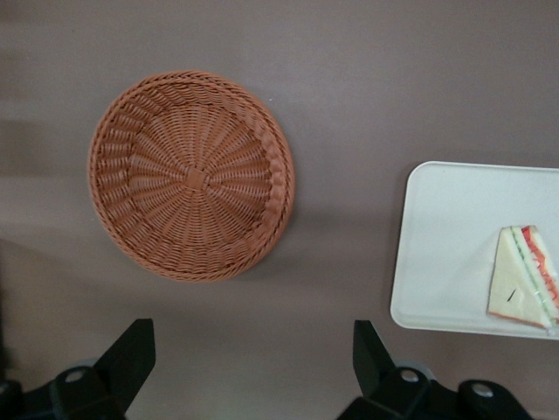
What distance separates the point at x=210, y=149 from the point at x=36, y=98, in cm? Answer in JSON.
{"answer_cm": 28.3}

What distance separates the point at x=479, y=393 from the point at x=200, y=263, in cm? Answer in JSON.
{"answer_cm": 45.7}

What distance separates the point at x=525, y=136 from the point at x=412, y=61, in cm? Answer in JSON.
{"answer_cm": 19.5}

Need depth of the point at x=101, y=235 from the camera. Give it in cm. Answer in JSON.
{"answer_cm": 55.3}

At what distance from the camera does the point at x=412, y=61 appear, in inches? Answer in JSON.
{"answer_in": 18.5}

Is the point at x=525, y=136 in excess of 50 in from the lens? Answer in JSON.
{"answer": false}

